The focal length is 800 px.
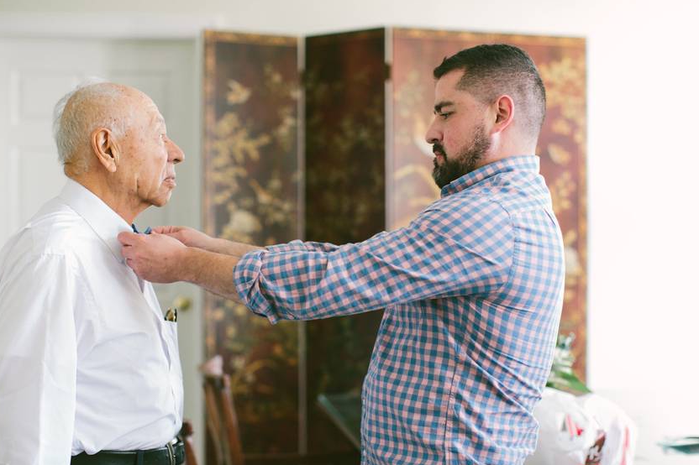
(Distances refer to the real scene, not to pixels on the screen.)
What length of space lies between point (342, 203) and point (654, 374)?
1855 mm

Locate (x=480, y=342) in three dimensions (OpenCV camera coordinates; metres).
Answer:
(0.21, 0.18, 1.28)

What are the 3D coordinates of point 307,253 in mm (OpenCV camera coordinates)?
(-66, 34, 1251)

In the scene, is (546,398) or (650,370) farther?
(650,370)

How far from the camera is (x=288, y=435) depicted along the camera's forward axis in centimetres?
350

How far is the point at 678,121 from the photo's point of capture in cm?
401

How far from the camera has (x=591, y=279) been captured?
13.1 feet

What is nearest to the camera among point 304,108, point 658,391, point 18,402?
point 18,402

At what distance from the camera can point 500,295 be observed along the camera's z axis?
1.27 meters

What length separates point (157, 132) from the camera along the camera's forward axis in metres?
1.53

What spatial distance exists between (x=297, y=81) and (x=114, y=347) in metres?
2.33

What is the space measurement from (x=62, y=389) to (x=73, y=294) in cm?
17

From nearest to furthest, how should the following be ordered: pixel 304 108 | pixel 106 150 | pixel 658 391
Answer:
pixel 106 150 → pixel 658 391 → pixel 304 108

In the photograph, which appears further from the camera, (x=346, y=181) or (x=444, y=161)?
(x=346, y=181)

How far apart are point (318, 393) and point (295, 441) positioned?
0.25m

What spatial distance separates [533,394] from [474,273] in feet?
0.85

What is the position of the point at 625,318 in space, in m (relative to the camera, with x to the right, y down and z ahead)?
(1.37, 0.43, 3.99)

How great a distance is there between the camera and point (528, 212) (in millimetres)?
1294

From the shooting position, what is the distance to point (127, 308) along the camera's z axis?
1.42 metres

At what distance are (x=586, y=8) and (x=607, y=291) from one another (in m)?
1.40

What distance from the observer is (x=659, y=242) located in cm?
400

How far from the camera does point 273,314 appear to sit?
4.16 feet

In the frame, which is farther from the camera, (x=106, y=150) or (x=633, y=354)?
(x=633, y=354)
